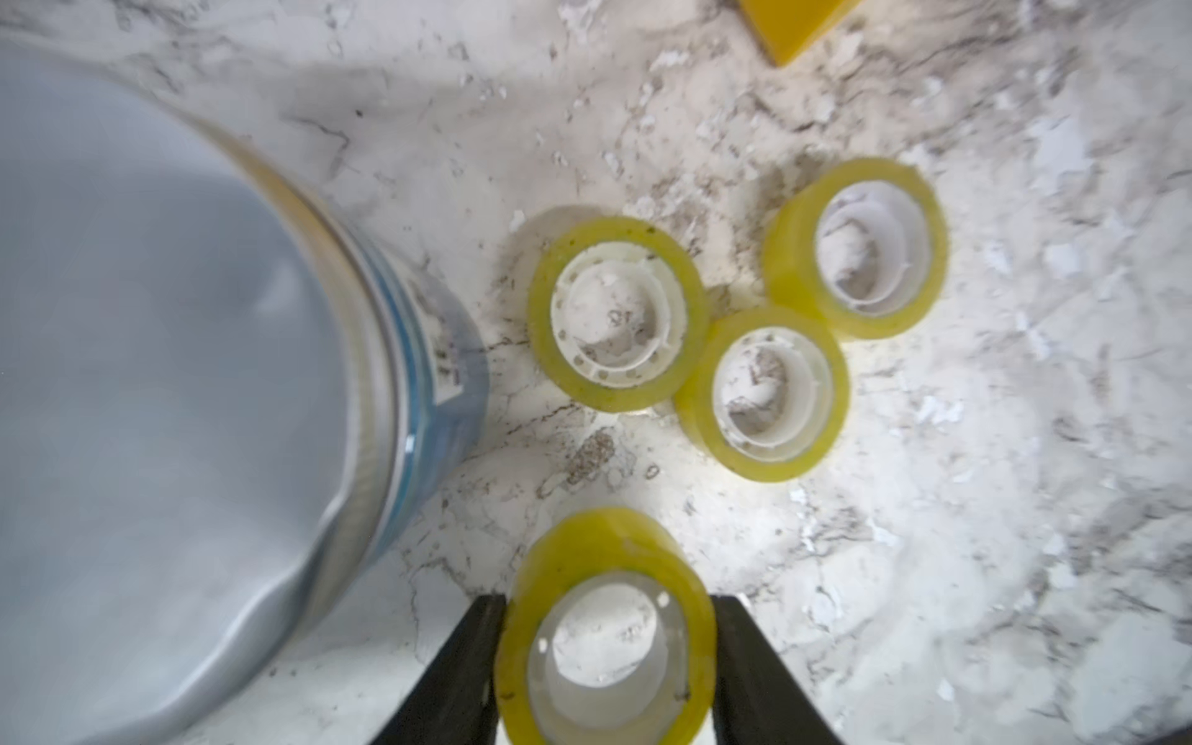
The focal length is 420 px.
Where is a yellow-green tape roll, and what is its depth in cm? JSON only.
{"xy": [854, 254], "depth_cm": 13.5}
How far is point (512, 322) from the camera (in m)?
0.122
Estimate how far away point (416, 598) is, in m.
0.122
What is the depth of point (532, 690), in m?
0.077
